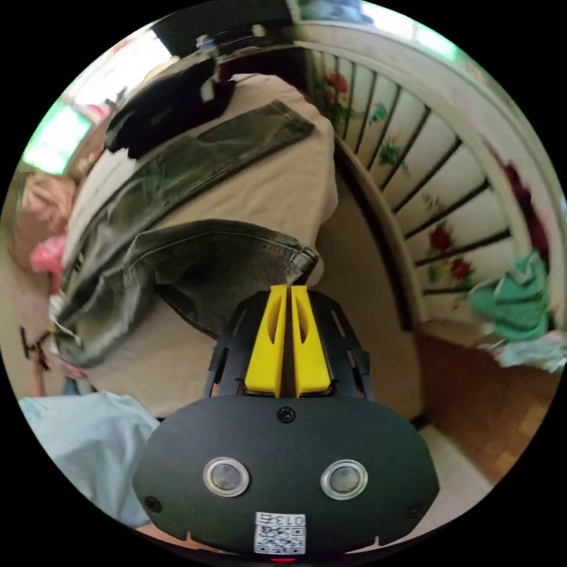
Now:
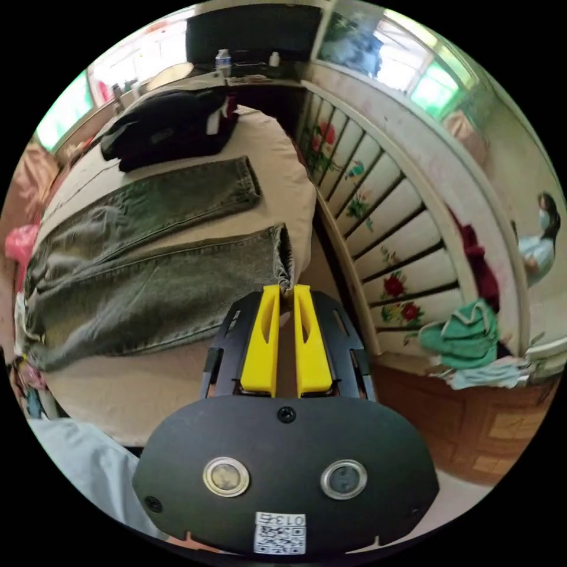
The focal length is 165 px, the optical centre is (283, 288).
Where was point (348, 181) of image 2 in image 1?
[373, 126]
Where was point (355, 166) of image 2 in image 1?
[376, 109]
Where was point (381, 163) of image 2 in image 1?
[402, 101]
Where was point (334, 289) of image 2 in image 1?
[375, 249]
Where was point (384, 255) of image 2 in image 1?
[426, 203]
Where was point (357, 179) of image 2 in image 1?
[382, 122]
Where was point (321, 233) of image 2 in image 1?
[355, 188]
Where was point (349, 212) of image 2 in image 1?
[381, 159]
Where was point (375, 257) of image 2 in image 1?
[417, 206]
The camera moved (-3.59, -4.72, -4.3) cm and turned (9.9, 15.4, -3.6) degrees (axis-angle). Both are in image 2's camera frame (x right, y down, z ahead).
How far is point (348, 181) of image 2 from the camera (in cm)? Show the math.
In image 1: (373, 126)
Lens distortion: too large to triangulate
Estimated depth ≈ 64.6 cm
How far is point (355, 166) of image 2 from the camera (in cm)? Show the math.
In image 1: (376, 109)
Lens distortion: too large to triangulate
Estimated depth ≈ 56.6 cm
